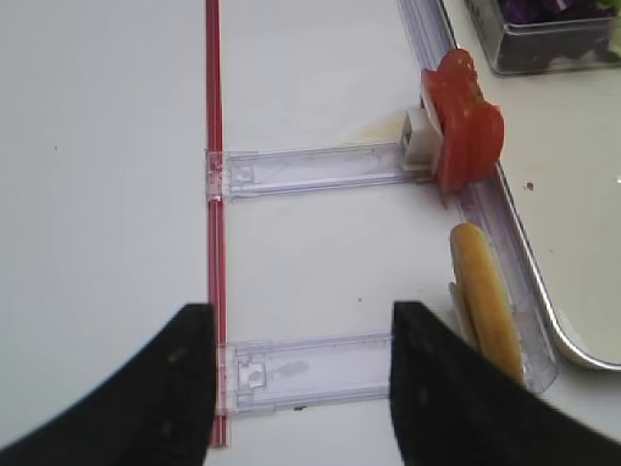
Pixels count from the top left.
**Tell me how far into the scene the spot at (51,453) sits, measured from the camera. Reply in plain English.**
Looking through the camera, the spot at (51,453) is about 6.8 cm away.

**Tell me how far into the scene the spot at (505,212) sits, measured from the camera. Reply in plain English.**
Looking through the camera, the spot at (505,212) is about 38.3 cm away.

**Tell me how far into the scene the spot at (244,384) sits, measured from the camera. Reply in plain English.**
Looking through the camera, the spot at (244,384) is about 33.4 cm away.

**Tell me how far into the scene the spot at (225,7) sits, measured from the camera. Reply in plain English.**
Looking through the camera, the spot at (225,7) is about 49.7 cm away.

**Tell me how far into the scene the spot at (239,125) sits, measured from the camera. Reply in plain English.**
Looking through the camera, the spot at (239,125) is about 43.1 cm away.

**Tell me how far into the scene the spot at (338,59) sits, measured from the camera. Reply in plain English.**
Looking through the camera, the spot at (338,59) is about 46.4 cm away.

